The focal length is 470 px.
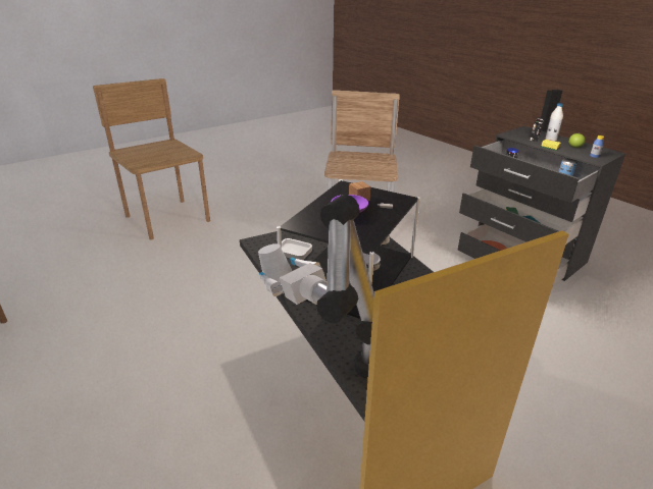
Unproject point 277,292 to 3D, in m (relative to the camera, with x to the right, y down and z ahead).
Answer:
(-0.117, 0.116, 1.123)

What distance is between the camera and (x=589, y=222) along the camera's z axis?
8.094ft

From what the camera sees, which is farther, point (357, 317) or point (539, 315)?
point (357, 317)

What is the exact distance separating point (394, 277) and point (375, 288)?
9.3 centimetres

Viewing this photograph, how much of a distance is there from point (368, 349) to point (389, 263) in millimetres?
534

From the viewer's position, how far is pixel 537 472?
159.1 cm

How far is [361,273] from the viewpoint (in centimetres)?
106.7

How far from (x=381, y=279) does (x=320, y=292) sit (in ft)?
1.898

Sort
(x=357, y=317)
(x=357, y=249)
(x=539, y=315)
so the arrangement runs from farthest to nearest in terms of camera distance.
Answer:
(x=357, y=317), (x=539, y=315), (x=357, y=249)

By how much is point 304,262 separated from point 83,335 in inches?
59.42

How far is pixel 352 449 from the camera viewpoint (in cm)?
168.4

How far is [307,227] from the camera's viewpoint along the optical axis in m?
1.372

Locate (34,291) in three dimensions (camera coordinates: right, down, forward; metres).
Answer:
(-1.488, 0.243, 2.504)

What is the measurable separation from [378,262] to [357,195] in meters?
0.246

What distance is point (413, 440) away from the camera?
1188mm

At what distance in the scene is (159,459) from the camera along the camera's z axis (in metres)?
1.666

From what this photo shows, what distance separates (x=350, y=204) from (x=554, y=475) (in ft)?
4.257

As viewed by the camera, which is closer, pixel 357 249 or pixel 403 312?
pixel 403 312

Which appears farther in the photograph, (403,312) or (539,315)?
(539,315)

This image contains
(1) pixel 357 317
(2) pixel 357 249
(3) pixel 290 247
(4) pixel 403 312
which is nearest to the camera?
(4) pixel 403 312

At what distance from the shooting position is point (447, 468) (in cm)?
136.7

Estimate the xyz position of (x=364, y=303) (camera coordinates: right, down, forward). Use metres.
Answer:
(0.091, 0.138, 1.090)

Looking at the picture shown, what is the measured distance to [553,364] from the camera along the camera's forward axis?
80.24 inches
